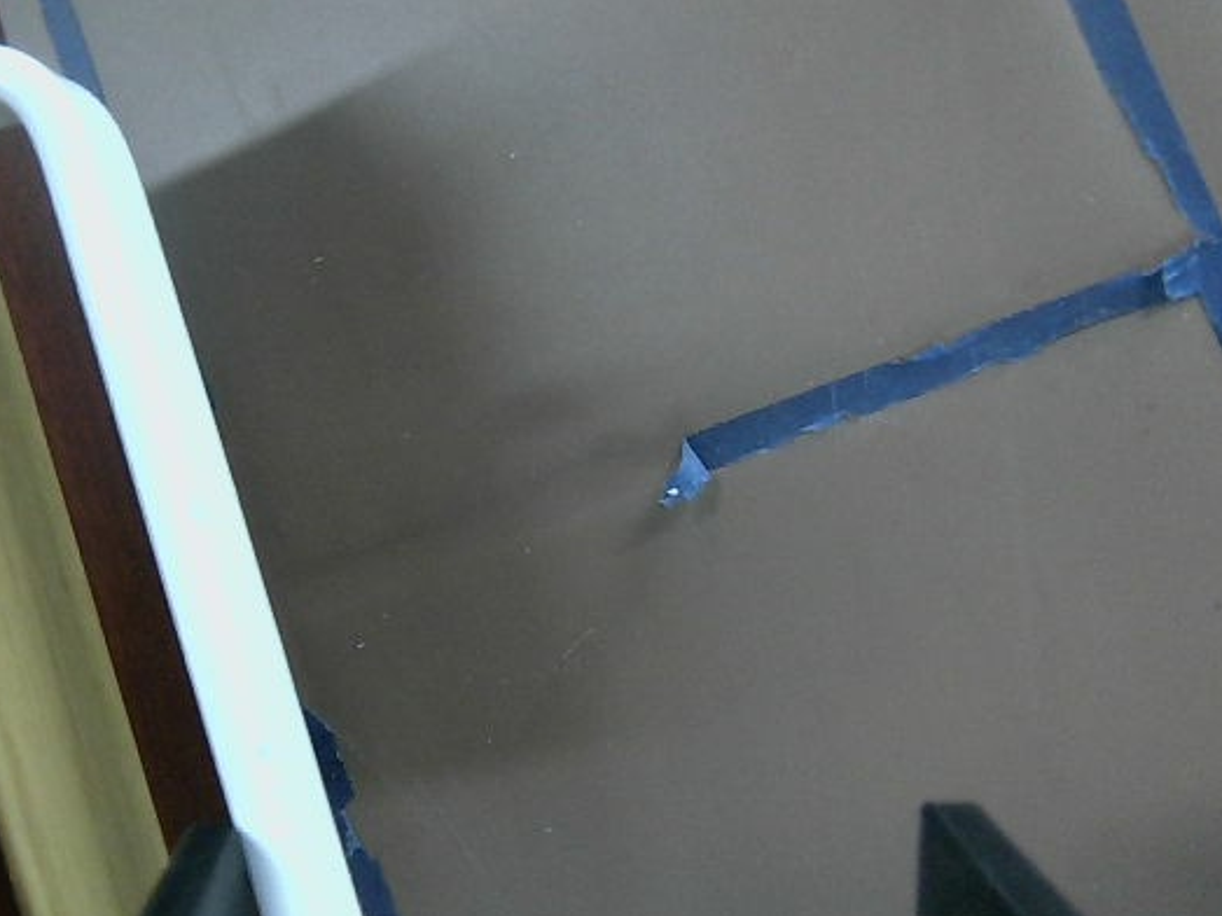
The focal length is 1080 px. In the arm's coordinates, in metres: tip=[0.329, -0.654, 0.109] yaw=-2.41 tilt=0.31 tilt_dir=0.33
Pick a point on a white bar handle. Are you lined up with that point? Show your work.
White bar handle: at (148, 470)
Going straight down, the gripper lands at: (675, 695)
Offset right in the image ≈ -0.049 m
Offset up in the image ≈ 0.056 m
Image right, in the arm's axes = (cos(yaw), sin(yaw)) = (cos(-2.41), sin(-2.41)) = (-0.744, -0.668)
Image up, in the arm's axes = (-sin(yaw), cos(yaw)) = (0.668, -0.744)
Move = offset right × image right + offset up × image up = -0.049 × (-0.744, -0.668) + 0.056 × (0.668, -0.744) = (0.074, -0.009) m
New position = tip + move = (0.329, -0.654) + (0.074, -0.009) = (0.403, -0.663) m
Length of the move = √(0.074² + (-0.009)²) = 0.075 m
Lined up (within 0.02 m)? 0.075 ≥ 0.02, so no
